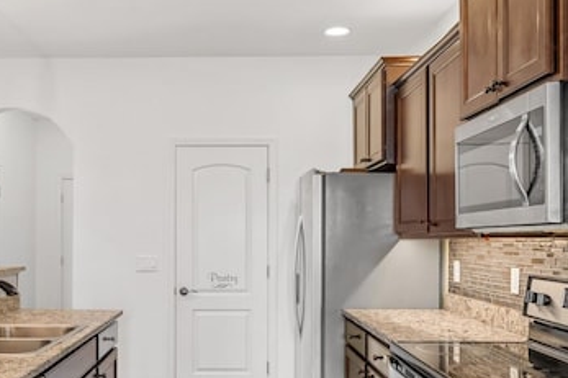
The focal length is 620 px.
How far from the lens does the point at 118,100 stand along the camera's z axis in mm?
4591

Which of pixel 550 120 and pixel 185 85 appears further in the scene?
pixel 185 85

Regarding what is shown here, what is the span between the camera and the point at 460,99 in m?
2.54

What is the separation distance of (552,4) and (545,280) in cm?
113

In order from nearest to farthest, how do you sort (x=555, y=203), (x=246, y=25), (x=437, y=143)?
(x=555, y=203), (x=437, y=143), (x=246, y=25)

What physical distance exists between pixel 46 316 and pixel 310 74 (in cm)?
263

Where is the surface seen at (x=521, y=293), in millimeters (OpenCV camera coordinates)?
(1078, 487, 2939)

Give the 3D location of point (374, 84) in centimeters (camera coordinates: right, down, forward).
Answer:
(55, -65, 402)

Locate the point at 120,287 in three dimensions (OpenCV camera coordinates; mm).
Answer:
(-1233, 738, 4489)

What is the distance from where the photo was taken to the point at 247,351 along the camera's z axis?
4.54 meters

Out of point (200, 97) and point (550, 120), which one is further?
point (200, 97)

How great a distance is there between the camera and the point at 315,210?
12.2ft

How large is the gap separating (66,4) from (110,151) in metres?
1.31

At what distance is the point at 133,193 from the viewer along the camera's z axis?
4.56m

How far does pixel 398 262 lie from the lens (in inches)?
148

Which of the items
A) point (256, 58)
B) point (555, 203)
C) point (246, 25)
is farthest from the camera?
point (256, 58)

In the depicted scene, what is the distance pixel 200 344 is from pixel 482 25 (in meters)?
3.10

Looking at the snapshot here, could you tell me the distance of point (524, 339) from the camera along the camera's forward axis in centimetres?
277

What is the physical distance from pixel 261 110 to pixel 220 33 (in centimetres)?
75

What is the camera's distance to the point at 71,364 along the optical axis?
239cm

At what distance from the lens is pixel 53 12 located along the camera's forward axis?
3627 millimetres

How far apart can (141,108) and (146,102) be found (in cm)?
6

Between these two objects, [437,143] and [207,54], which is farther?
[207,54]
